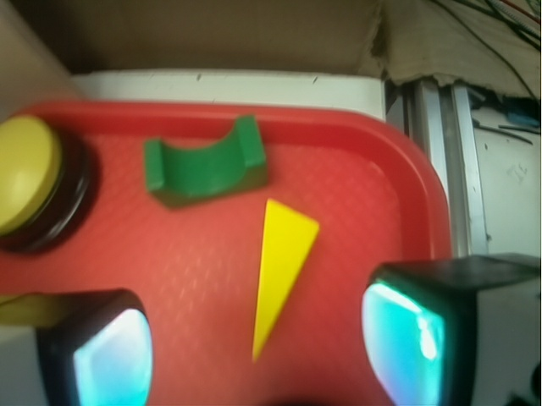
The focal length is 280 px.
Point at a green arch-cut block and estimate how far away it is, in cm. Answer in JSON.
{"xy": [207, 166], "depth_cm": 15.8}
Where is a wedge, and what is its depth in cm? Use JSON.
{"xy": [280, 263], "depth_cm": 12.2}
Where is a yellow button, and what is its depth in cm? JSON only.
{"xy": [24, 172], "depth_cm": 14.5}
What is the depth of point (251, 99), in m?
0.197
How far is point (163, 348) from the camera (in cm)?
14.1
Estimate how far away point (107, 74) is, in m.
0.217
